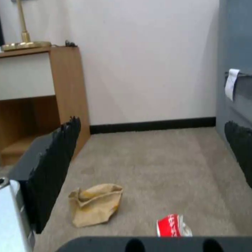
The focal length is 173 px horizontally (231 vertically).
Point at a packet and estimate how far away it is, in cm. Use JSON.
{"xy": [172, 225], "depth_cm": 49.6}
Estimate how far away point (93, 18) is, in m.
1.040
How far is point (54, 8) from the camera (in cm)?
105.4
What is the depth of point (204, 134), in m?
1.023
